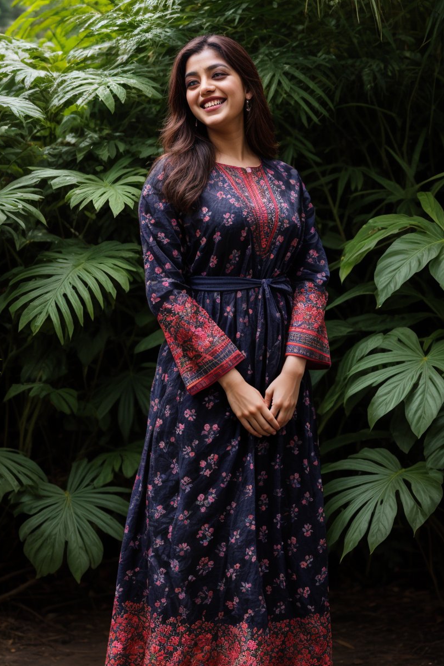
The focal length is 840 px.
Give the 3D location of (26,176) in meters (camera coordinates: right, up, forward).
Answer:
(-0.61, 0.49, 2.65)

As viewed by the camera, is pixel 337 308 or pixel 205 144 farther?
pixel 337 308

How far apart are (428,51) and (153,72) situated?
0.88 metres

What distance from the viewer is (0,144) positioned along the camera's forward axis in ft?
9.15

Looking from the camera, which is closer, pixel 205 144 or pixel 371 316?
pixel 205 144

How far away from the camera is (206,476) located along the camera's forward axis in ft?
6.68

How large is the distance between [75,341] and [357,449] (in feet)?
3.35

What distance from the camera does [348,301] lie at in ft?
9.68

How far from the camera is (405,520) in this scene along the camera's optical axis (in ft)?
10.0

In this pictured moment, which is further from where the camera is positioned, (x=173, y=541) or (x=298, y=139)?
(x=298, y=139)

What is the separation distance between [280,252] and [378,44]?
1.09 m

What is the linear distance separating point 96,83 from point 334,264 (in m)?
0.93

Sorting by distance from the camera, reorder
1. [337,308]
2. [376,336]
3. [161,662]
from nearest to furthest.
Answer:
[161,662] → [376,336] → [337,308]

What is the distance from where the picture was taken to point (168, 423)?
2.10 meters

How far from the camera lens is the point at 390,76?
9.20 feet

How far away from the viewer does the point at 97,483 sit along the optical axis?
104 inches

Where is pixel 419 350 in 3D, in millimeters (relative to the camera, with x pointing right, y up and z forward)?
(559, -50, 2372)

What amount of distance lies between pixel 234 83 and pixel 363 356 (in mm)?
873

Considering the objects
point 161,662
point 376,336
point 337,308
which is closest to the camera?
point 161,662

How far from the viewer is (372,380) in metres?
2.30

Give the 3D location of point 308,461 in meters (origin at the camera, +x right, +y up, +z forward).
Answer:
(0.22, -0.33, 2.17)

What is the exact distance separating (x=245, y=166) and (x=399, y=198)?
0.73m

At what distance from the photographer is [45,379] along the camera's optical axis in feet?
8.94
